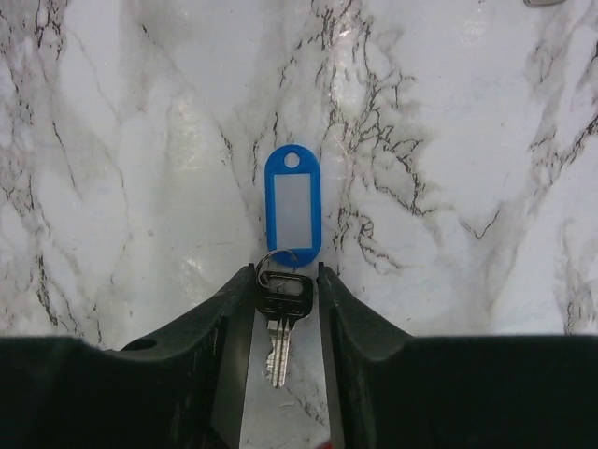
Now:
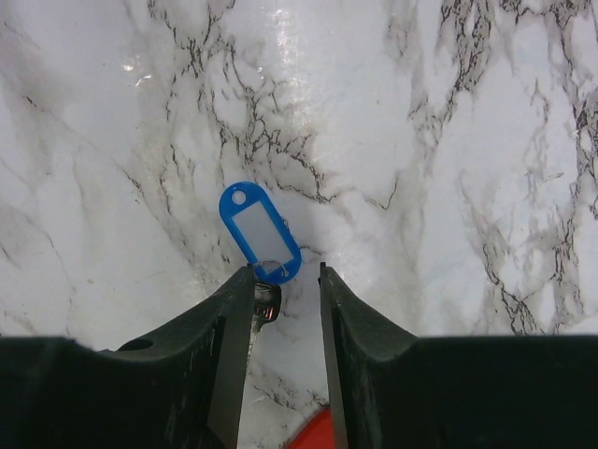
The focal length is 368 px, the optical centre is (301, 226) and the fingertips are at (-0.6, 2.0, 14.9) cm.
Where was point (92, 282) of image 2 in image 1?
[152, 234]
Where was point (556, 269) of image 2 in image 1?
out of view
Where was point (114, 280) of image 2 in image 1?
[175, 238]
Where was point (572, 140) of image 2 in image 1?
out of view
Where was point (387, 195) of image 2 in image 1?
[484, 224]
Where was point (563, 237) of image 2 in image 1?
out of view
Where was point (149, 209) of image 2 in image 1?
[233, 173]
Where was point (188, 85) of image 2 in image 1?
[311, 55]
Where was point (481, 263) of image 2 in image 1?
[562, 321]
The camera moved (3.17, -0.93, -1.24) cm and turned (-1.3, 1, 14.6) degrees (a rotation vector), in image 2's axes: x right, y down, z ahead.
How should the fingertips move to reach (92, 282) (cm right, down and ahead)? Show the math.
Match in image 1: (152, 234)
Lens distortion: small
Corrected for the turn = (152, 234) rotated by (1.3, -1, -14.6) degrees = (151, 264)
Shift in x = 151 - 92 = 59 px
Pixels from centre = 151 - 301 = -150 px
Depth = (focal length × move right - pixels from centre × move ahead) / shift = (368 × 3.17 - (-150) × (-1.24)) / 59 = (1166.56 - 186) / 59 = 980.56 / 59 = 16.6 cm
Right of the camera = (x - centre x) × depth / focal length = (92 - 301) × 16.6 / 368 = -9.4 cm
Down from the camera = (y - centre y) × depth / focal length = (282 - 226) × 16.6 / 368 = 2.5 cm
Offset = (right, down, depth) - fingertips = (-9.4, 2.5, 16.6) - (-0.6, 2.0, 14.9) = (-8.8, 0.5, 1.7) cm
Between the fingers? no
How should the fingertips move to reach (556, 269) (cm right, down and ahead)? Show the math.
Match in image 1: out of view, so can't triangulate
Estimated depth ≈ 17.6 cm
Right of the camera ≈ 12.4 cm
Down from the camera ≈ 2.1 cm
Offset = (right, down, depth) - fingertips = (12.4, 2.1, 17.6) - (-0.6, 2.0, 14.9) = (13.0, 0.1, 2.7) cm
Between the fingers? no
